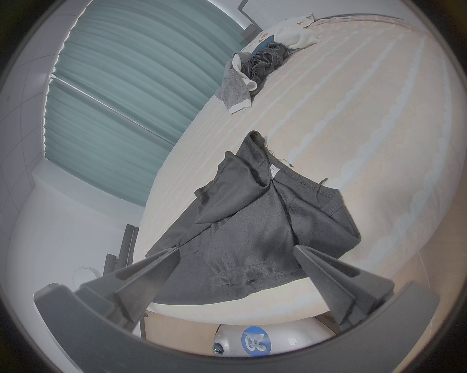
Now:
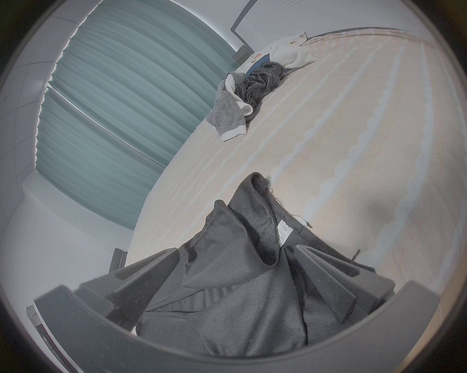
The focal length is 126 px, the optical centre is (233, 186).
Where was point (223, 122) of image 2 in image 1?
[231, 97]
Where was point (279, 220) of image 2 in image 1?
[271, 163]
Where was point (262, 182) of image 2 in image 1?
[260, 139]
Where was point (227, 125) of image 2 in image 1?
[233, 99]
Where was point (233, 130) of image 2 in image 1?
[239, 103]
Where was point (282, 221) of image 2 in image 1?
[272, 165]
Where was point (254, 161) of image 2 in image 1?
[255, 127]
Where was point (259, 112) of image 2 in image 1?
[263, 88]
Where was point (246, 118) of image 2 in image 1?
[251, 93]
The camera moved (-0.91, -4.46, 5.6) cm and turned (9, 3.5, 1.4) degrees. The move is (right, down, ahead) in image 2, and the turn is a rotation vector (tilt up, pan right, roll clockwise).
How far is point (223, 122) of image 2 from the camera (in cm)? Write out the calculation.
In image 1: (231, 97)
Lens distortion: too large to triangulate
Depth by eye ≈ 35.3 cm
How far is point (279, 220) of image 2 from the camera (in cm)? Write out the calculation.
In image 1: (271, 163)
Lens distortion: small
With the camera's turn undone = (271, 163) rotated by (-9, -3.5, -1.4) degrees = (262, 182)
Disparity in y = 182 − 220 = -38 px
Pixels from centre = 182 − 186 = -4 px
Depth = (focal length × move down − pixels from centre × move ahead) ÷ disparity = (126 × (-4.46) − (-4) × 5.6) ÷ (-38) = (-561.96 − (-22.4)) ÷ (-38) = -539.56 ÷ (-38) = 14.2 cm
